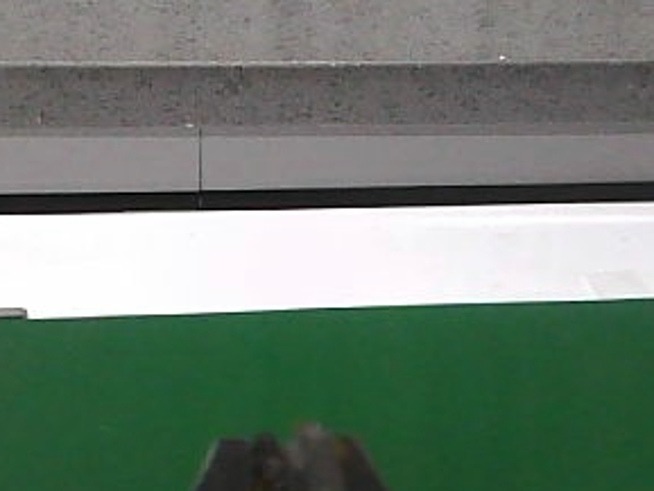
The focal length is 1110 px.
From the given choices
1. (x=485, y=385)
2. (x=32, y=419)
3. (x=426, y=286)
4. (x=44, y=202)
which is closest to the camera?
(x=32, y=419)

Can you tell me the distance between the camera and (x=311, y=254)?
2.068ft

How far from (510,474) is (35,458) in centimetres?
16.8

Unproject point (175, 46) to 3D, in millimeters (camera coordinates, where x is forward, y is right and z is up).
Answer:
(630, -86, 113)

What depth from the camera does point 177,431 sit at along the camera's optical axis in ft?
1.33

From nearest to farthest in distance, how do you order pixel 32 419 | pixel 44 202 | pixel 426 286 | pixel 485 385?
pixel 32 419, pixel 485 385, pixel 426 286, pixel 44 202

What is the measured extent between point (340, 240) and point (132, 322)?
0.21 metres

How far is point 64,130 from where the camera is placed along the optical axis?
628 millimetres

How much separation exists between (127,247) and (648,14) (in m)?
0.35

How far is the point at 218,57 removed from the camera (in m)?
0.62

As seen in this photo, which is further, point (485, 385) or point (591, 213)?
point (591, 213)

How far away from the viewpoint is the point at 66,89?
61.2 cm

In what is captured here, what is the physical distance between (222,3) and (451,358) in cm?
33.2

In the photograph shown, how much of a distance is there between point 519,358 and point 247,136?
255 millimetres

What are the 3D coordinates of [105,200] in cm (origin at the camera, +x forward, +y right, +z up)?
(66.2, -13.3, 2.7)

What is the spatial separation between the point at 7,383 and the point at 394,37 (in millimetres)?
330

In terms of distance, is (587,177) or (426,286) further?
(587,177)

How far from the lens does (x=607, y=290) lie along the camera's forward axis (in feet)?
2.01

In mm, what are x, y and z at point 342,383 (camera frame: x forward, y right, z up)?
(432, 6, -54)

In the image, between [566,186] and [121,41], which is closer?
[121,41]

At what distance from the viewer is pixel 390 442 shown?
40.6 cm

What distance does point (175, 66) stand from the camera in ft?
2.00

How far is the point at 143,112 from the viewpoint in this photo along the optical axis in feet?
2.05
